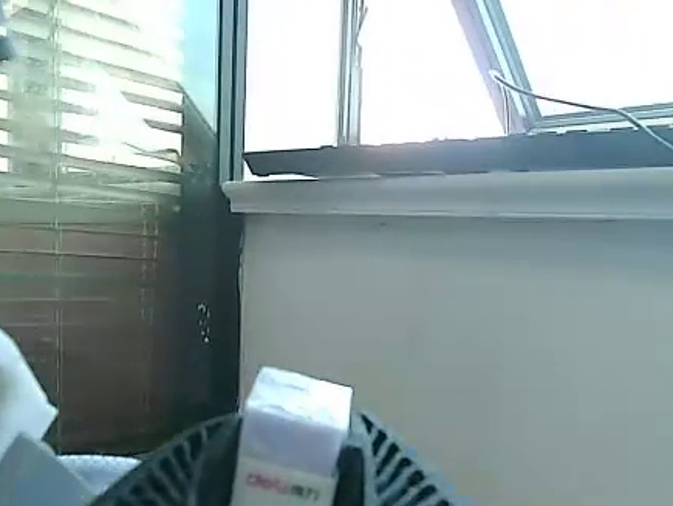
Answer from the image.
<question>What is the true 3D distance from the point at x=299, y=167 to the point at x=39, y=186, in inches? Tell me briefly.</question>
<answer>From the point at x=299, y=167 to the point at x=39, y=186 it is 10.0 in.</answer>
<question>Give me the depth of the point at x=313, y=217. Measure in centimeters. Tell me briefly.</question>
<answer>Looking through the camera, the point at x=313, y=217 is about 67.3 cm away.</answer>
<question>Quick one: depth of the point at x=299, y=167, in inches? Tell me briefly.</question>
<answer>The distance between the lens and the point at x=299, y=167 is 24.9 in.</answer>
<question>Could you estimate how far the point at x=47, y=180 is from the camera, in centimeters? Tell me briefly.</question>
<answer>The point at x=47, y=180 appears at a camera distance of 67.5 cm.</answer>
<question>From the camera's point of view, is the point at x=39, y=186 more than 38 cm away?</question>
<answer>Yes</answer>
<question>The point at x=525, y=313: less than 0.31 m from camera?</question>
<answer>No</answer>
